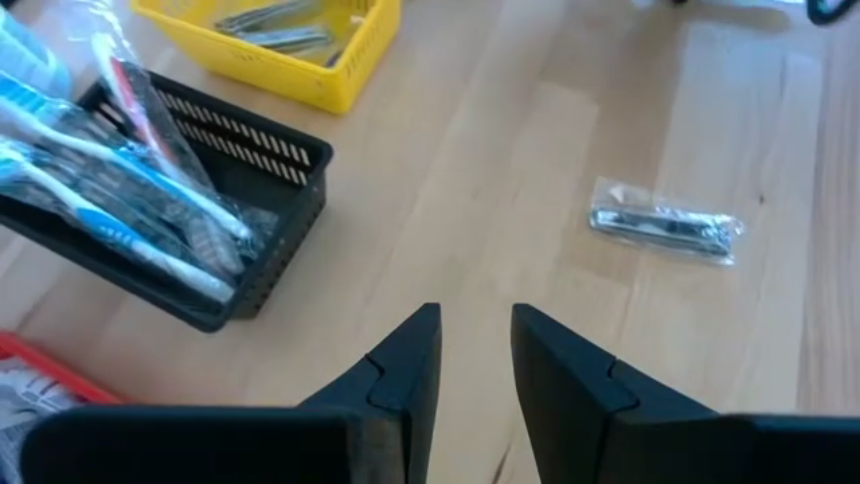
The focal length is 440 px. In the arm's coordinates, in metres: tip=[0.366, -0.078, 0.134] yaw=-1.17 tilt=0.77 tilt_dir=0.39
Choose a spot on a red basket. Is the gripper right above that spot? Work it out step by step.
Red basket: at (82, 387)
Where the gripper would land: (451, 387)
Gap right in the picture ≈ -0.185 m
Gap up in the picture ≈ -0.003 m
Picture right, in the arm's axes = (cos(yaw), sin(yaw)) = (cos(-1.17), sin(-1.17)) = (0.390, -0.921)
Picture up, in the arm's axes = (-sin(yaw), cos(yaw)) = (0.921, 0.390)
Move = gap right × picture right + gap up × picture up = -0.185 × (0.390, -0.921) + (-0.003) × (0.921, 0.390) = (-0.075, 0.169) m
New position = tip + move = (0.366, -0.078) + (-0.075, 0.169) = (0.291, 0.091) m
Distance to move = √((-0.075)² + 0.169²) = 0.185 m
Lined up (within 0.02 m)? 0.185 ≥ 0.02, so no
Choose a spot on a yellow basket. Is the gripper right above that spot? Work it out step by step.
Yellow basket: at (324, 86)
Where the gripper would land: (451, 387)
Gap right in the picture ≈ -0.077 m
Gap up in the picture ≈ 0.173 m
Picture right, in the arm's axes = (cos(yaw), sin(yaw)) = (cos(-1.17), sin(-1.17)) = (0.390, -0.921)
Picture up, in the arm's axes = (-sin(yaw), cos(yaw)) = (0.921, 0.390)
Move = gap right × picture right + gap up × picture up = -0.077 × (0.390, -0.921) + 0.173 × (0.921, 0.390) = (0.129, 0.138) m
New position = tip + move = (0.366, -0.078) + (0.129, 0.138) = (0.495, 0.060) m
Distance to move = √(0.129² + 0.138²) = 0.189 m
Lined up (within 0.02 m)? 0.189 ≥ 0.02, so no
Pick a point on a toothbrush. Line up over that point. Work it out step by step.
Toothbrush: at (100, 222)
Where the gripper would land: (451, 387)
Gap right in the picture ≈ -0.185 m
Gap up in the picture ≈ 0.077 m
Picture right, in the arm's axes = (cos(yaw), sin(yaw)) = (cos(-1.17), sin(-1.17)) = (0.390, -0.921)
Picture up, in the arm's axes = (-sin(yaw), cos(yaw)) = (0.921, 0.390)
Move = gap right × picture right + gap up × picture up = -0.185 × (0.390, -0.921) + 0.077 × (0.921, 0.390) = (-0.001, 0.200) m
New position = tip + move = (0.366, -0.078) + (-0.001, 0.200) = (0.365, 0.122) m
Distance to move = √((-0.001)² + 0.200²) = 0.200 m
Lined up before the move (within 0.02 m)? 0.200 ≥ 0.02, so no
